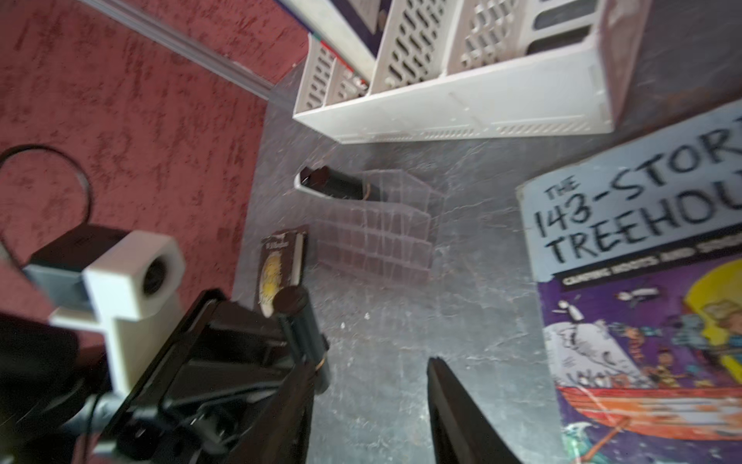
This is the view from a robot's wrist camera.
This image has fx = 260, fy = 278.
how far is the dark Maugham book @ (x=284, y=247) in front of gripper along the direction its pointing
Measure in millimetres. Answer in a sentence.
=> The forward distance from the fingertips along the gripper's axis to the dark Maugham book @ (x=284, y=247) is 332 millimetres.
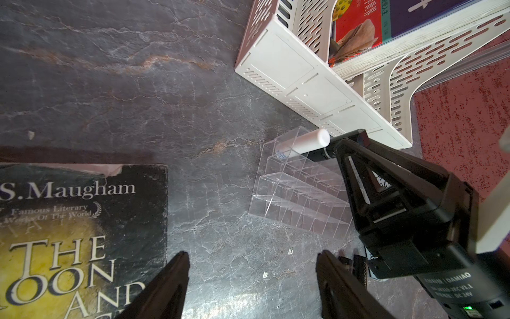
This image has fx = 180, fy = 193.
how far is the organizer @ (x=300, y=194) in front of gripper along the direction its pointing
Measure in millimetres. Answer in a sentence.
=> The forward distance from the fingertips along the gripper's axis to the organizer @ (x=300, y=194) is 156 millimetres.
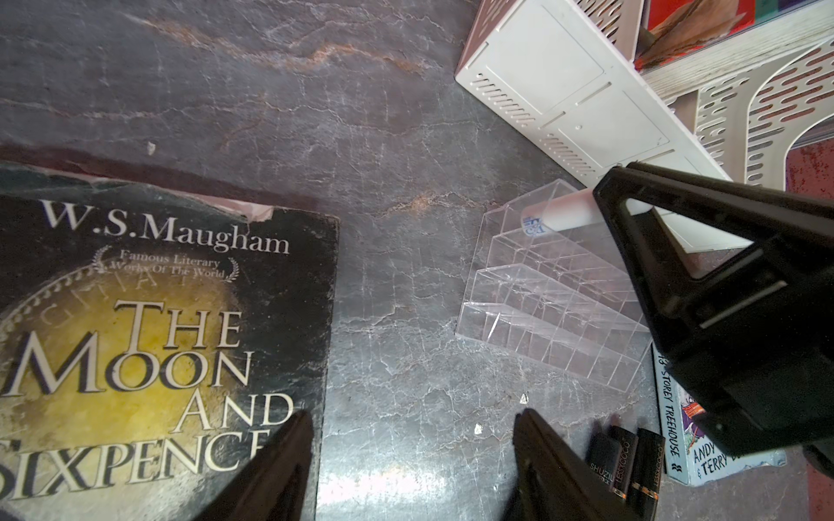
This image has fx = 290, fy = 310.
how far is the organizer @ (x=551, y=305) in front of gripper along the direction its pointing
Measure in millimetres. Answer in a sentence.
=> The forward distance from the fingertips along the gripper's axis to the organizer @ (x=551, y=305) is 149 millimetres.
